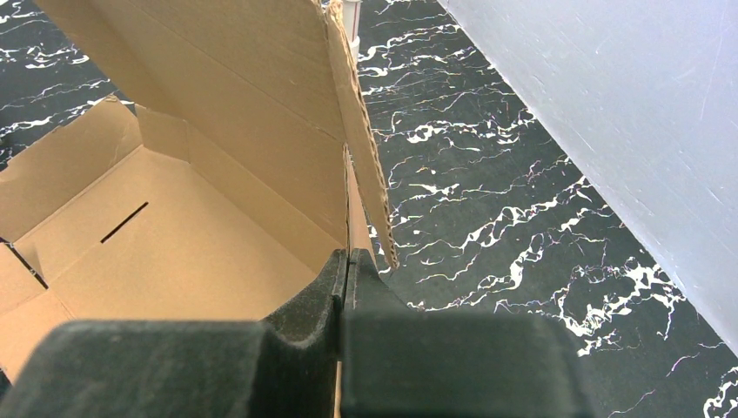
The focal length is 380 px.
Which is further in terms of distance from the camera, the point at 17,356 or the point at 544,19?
the point at 544,19

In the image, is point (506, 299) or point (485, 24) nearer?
point (506, 299)

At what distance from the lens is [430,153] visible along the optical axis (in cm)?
50.1

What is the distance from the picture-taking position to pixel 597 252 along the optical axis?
45.4cm

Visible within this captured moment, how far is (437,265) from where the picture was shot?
42.5 cm

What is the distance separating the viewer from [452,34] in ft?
2.058

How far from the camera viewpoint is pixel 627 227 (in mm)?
476

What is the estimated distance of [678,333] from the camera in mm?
415

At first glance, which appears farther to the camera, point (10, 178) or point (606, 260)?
point (606, 260)

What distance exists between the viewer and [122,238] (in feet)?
1.271

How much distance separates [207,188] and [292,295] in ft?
0.499

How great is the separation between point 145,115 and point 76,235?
0.146 m

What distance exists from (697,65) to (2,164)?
0.748 metres

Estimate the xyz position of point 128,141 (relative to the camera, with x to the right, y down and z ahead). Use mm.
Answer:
(-267, -79, 414)

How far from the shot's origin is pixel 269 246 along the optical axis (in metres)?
0.386

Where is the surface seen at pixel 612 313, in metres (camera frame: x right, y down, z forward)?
(0.272, 0.113, 0.419)
